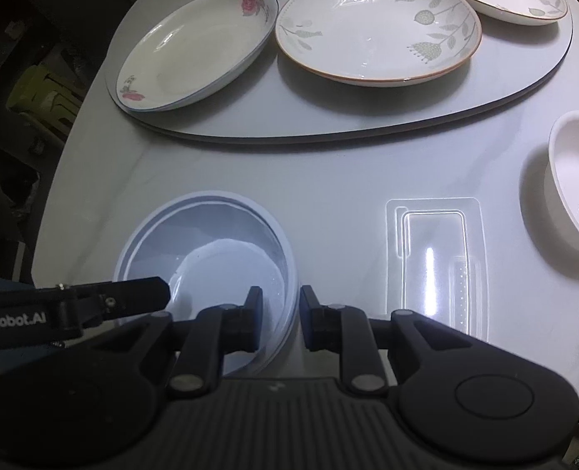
**How much distance lies between the spot at pixel (518, 98) and the spot at pixel (483, 317), point to point? Use centimeters.**
approximately 20.0 centimetres

**So how far away from us is the spot at pixel (259, 16) in this picture? Use centimeters.**
approximately 28.0 centimetres

**How much more depth does the spot at pixel (215, 114) have than the spot at pixel (483, 317)? Use centimeters.**
approximately 9.1 centimetres

